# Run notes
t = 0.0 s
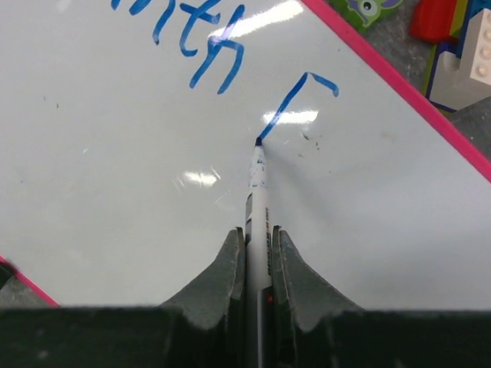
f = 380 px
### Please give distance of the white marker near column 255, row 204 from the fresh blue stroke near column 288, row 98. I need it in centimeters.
5.4 cm

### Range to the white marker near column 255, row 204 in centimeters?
14.9 cm

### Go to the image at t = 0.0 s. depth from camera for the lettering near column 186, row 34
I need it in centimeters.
17.6 cm

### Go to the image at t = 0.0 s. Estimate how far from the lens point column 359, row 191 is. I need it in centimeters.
17.8 cm

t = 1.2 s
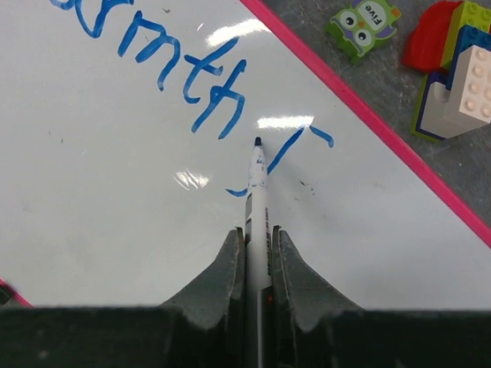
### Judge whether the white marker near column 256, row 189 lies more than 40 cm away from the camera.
No

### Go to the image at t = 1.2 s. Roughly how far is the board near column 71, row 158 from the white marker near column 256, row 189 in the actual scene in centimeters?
12.9 cm

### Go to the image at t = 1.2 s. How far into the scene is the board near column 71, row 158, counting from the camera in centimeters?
22.6 cm

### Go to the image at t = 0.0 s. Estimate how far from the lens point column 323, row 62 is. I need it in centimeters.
16.2 cm

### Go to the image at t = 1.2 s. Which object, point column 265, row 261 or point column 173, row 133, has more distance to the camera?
Point column 173, row 133

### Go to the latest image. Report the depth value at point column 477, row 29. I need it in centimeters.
34.0 cm

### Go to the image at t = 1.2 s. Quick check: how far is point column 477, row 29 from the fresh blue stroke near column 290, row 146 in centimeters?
27.8 cm

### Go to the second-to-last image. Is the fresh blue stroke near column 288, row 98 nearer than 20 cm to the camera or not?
Yes

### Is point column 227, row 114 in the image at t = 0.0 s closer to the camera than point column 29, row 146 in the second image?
Yes

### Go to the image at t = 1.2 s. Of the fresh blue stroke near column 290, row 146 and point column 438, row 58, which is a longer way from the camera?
Point column 438, row 58

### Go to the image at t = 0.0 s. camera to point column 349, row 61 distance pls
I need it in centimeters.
15.8 cm

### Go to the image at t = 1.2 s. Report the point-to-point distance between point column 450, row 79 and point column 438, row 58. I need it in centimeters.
4.3 cm

